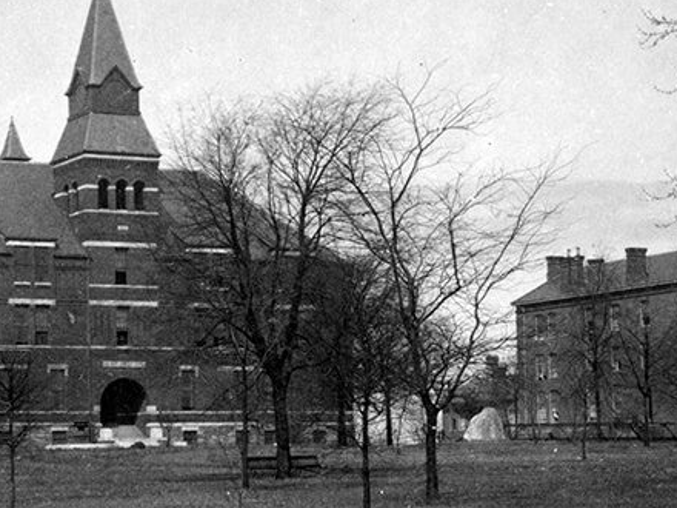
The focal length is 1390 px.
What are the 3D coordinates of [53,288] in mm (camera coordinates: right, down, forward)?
(-16121, 1943, 77751)

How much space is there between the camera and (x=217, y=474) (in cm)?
4281

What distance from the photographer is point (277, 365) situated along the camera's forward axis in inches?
1598

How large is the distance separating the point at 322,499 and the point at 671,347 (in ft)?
176

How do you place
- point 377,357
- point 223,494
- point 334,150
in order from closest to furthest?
1. point 377,357
2. point 223,494
3. point 334,150

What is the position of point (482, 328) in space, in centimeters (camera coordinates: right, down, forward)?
(300, 158, 3002)

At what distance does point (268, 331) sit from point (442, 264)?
1213cm

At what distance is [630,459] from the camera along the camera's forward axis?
4798 centimetres

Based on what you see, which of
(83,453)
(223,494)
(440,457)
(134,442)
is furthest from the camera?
(134,442)

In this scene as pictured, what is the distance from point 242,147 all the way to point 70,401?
124ft

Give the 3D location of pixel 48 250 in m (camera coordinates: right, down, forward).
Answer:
(-16.37, -0.24, 77.72)

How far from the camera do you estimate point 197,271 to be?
42893mm

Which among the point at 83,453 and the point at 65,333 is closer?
the point at 83,453

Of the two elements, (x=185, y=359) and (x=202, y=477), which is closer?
(x=202, y=477)

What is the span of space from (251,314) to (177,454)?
20.0 m

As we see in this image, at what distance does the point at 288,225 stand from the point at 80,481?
10244 mm

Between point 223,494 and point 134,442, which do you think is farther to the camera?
point 134,442

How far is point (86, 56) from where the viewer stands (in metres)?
79.1

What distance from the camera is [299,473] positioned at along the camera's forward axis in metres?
43.1

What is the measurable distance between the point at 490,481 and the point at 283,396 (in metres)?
8.14

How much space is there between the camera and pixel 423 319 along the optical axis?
2929cm

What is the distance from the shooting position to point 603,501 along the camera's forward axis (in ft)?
94.5

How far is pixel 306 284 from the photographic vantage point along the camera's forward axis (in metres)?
43.7
